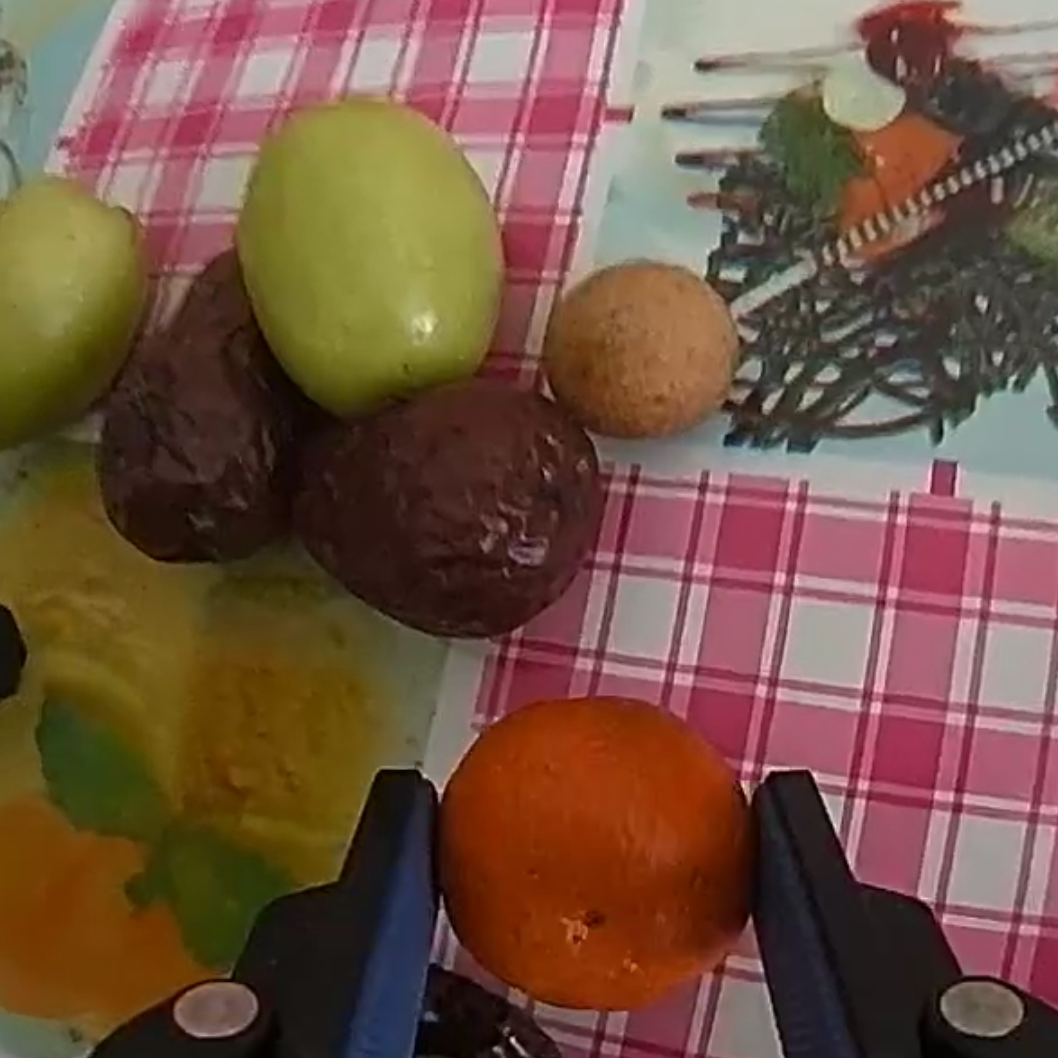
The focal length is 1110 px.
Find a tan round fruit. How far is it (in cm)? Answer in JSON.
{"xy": [640, 346], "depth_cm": 14.1}
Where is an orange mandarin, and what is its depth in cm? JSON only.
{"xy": [592, 869], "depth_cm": 10.2}
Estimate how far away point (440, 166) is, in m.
0.15
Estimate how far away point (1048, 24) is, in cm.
15.9
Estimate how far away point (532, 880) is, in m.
0.10
